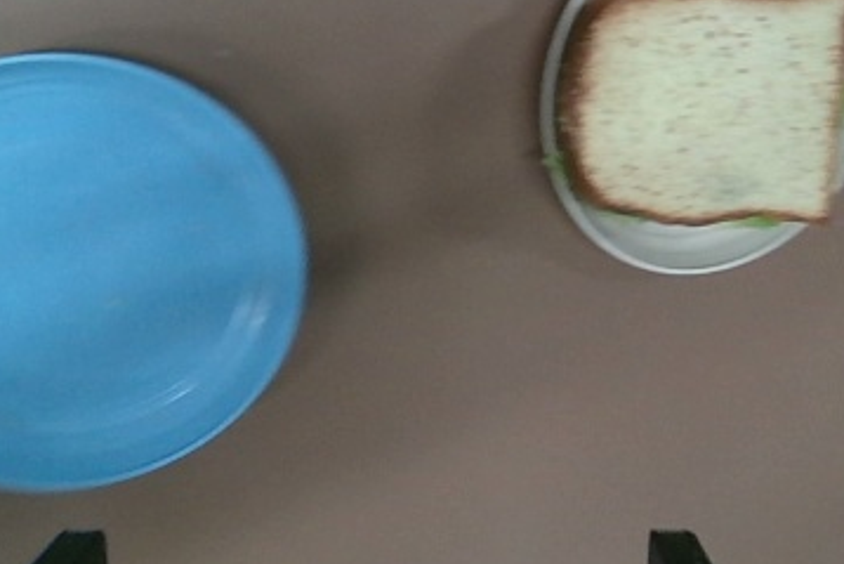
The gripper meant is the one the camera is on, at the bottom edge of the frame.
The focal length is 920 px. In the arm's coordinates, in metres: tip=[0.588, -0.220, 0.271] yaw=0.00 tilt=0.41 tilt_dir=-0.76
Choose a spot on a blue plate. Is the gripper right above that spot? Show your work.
Blue plate: pixel (45, 274)
Where the gripper would land: (232, 146)
Error right in the picture: about -0.085 m
Error up in the picture: about -0.053 m
Picture right, in the arm's axes = (cos(yaw), sin(yaw)) = (cos(0.00), sin(0.00)) = (1.000, 0.000)
Picture up, in the arm's axes = (-sin(yaw), cos(yaw)) = (0.000, 1.000)
Move = error right * picture right + error up * picture up = -0.085 * (1.000, 0.000) + (-0.053) * (0.000, 1.000) = (-0.085, -0.053) m
Goal = tip + move = (0.588, -0.220) + (-0.085, -0.053) = (0.503, -0.273) m
Length of the move = sqrt((-0.085)^2 + (-0.053)^2) = 0.100 m
Lined up (within 0.02 m)? 0.100 >= 0.02, so no
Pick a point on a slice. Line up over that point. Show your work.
Slice: pixel (701, 88)
Where the gripper would land: (232, 146)
Error right in the picture: about 0.213 m
Error up in the picture: about 0.012 m
Picture right, in the arm's axes = (cos(yaw), sin(yaw)) = (cos(0.00), sin(0.00)) = (1.000, 0.000)
Picture up, in the arm's axes = (-sin(yaw), cos(yaw)) = (0.000, 1.000)
Move = error right * picture right + error up * picture up = 0.213 * (1.000, 0.000) + 0.012 * (0.000, 1.000) = (0.213, 0.012) m
Goal = tip + move = (0.588, -0.220) + (0.213, 0.012) = (0.801, -0.208) m
Length of the move = sqrt(0.213^2 + 0.012^2) = 0.213 m
Already lined up (within 0.02 m)? 0.213 >= 0.02, so no
